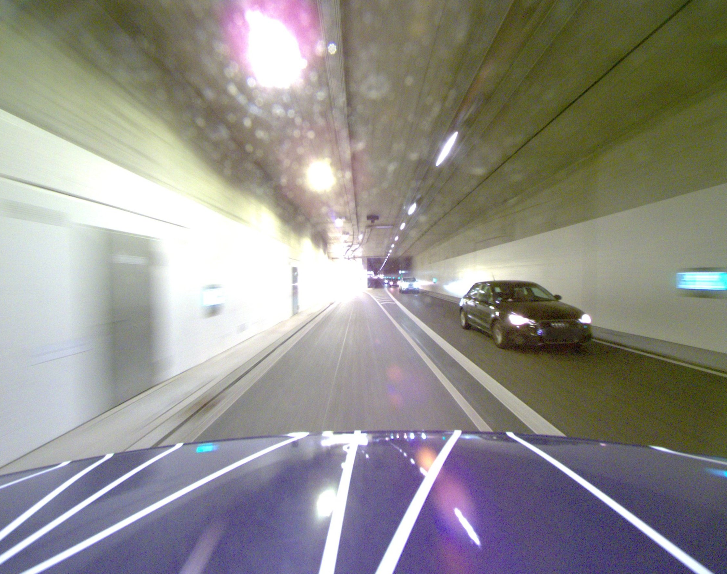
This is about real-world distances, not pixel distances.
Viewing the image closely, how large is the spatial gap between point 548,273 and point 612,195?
11.2 feet

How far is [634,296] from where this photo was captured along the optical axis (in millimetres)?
7127

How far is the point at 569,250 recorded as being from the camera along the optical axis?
30.9 feet

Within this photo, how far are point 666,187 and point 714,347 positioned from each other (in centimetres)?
328

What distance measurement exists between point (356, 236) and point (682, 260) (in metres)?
18.1

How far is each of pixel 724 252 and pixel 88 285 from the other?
31.7ft

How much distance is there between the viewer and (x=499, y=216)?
47.8 feet

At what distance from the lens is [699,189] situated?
5.69m

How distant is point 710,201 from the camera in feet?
18.1

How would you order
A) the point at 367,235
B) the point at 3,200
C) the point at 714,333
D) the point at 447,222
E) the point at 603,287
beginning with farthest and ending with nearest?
the point at 367,235
the point at 447,222
the point at 603,287
the point at 714,333
the point at 3,200

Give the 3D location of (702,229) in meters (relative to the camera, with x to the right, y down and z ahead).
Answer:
(6.37, -1.09, 5.68)

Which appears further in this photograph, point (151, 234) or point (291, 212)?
point (291, 212)

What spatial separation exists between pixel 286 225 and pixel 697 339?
11.9m

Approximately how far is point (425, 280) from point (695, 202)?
30813mm

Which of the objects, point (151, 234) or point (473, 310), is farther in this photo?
point (473, 310)

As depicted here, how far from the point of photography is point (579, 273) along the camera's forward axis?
8.98 meters

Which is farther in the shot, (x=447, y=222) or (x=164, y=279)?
(x=447, y=222)

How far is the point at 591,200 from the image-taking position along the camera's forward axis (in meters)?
8.44

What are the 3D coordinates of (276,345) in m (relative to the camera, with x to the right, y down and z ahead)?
(-2.26, 1.53, 7.72)

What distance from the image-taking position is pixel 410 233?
21.9 m

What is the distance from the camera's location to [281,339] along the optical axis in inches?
340

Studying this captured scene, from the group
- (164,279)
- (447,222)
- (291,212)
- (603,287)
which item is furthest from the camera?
(447,222)

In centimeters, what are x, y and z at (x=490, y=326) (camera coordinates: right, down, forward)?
(294, 90, 696)
